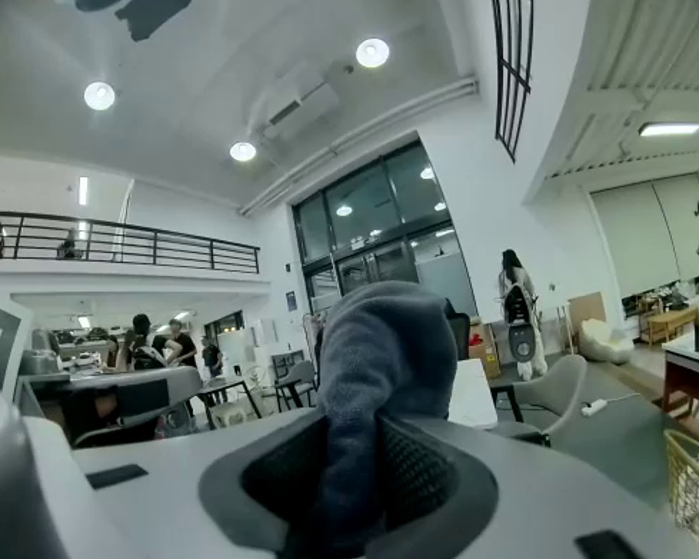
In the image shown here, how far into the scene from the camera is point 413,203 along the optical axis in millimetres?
4082

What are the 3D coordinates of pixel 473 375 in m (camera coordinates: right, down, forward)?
(0.561, 0.420, 0.825)

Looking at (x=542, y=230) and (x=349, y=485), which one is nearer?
(x=349, y=485)

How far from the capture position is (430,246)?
3.866 metres

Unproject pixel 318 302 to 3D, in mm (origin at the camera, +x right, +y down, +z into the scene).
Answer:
(-750, 539, 5069)

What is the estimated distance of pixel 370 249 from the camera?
14.518ft

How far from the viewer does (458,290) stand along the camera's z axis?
354.5 cm

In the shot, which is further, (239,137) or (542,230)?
(239,137)

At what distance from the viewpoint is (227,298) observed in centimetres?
506.4

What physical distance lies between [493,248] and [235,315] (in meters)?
6.793

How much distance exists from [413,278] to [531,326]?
2.222 meters

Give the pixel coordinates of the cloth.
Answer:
(382, 360)

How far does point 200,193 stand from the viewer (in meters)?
4.462

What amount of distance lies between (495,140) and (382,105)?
2.286 meters

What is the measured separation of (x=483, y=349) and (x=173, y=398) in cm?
310.5

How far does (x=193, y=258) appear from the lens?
13.457 feet

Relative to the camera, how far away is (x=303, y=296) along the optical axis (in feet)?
16.375
